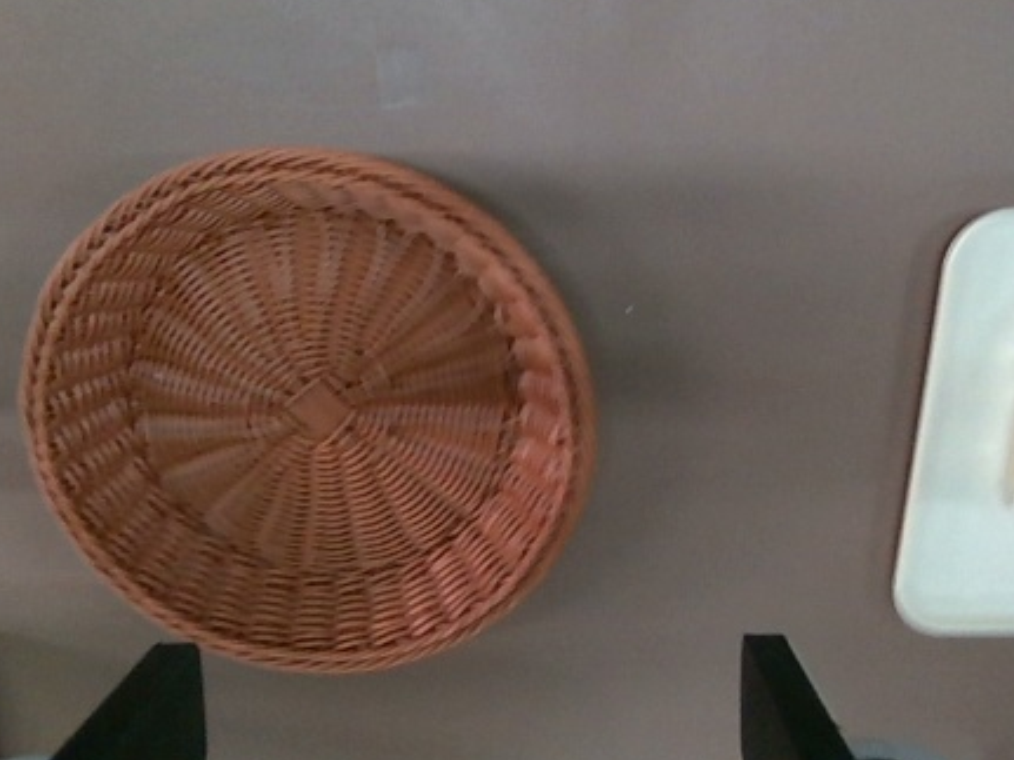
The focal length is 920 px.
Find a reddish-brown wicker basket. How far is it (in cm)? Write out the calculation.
Location: (304, 391)
Endpoints: (24, 411), (591, 411)
Apparent size = 591 − 24 = 567 px
True size ≈ 29.4 cm
Distance from the camera = focal length × true size / apparent size = 920 × 29.4 / 567 = 47.7 cm
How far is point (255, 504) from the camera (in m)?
0.533
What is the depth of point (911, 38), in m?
0.483
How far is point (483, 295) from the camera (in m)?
0.501
